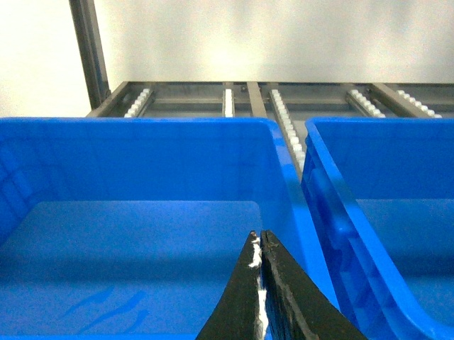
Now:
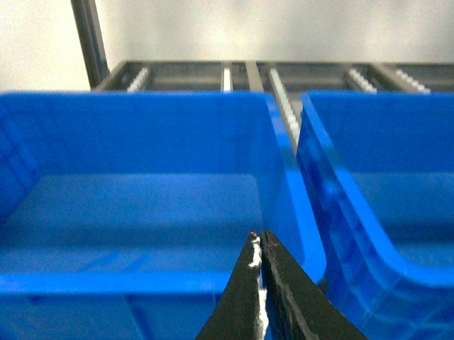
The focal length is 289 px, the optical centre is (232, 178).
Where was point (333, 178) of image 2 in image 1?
[343, 215]
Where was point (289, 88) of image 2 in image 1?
[291, 109]
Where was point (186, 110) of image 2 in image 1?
[187, 136]
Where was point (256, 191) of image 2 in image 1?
[259, 219]
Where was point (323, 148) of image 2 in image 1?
[330, 180]
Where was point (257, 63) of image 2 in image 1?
[258, 83]
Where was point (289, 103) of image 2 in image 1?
[292, 124]
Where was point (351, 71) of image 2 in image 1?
[353, 92]
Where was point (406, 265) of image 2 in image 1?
[434, 327]
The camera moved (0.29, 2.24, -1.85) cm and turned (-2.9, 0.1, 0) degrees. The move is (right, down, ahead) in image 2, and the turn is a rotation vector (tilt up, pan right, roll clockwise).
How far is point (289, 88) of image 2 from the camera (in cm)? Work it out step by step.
Same point in image 1: (291, 109)
Lens distortion: small
Without the rotation = (291, 109) rotated by (2.9, -0.1, 0) degrees = (291, 93)
Parallax in y = 93 − 88 = 5 px, too small to triangulate
Estimated depth ≈ 103.5 cm
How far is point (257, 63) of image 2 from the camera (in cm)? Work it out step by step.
Same point in image 1: (258, 83)
Lens distortion: small
Without the rotation = (258, 83) rotated by (2.9, -0.1, 0) degrees = (258, 67)
Parallax in y = 67 − 63 = 4 px, too small to triangulate
Estimated depth ≈ 102.5 cm
